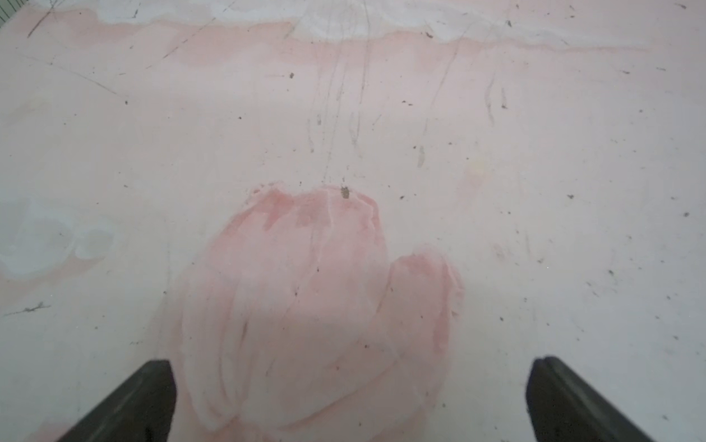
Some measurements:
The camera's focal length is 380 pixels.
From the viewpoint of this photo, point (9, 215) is 17.9 centimeters away.
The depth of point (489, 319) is 15.7 centimeters.
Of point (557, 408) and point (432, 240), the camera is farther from point (432, 240).
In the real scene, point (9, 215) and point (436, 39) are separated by 25.0 centimeters, point to point.
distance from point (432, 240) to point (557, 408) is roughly 8.8 centimeters
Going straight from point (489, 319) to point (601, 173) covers 9.6 centimeters.
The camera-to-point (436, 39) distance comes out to 23.6 centimeters.
